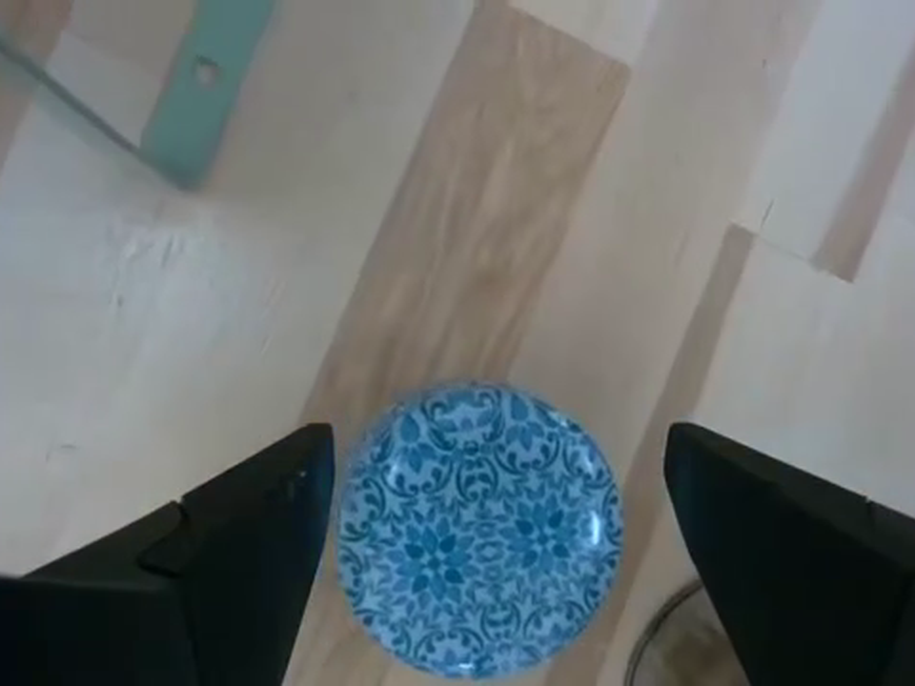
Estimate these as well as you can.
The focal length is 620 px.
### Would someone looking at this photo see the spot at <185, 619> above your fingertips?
No

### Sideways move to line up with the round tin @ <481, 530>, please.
0.3cm left

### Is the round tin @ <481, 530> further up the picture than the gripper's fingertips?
No

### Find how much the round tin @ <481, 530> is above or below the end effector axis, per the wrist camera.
2.7cm down

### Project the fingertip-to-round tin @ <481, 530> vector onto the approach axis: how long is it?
Around 1.5cm

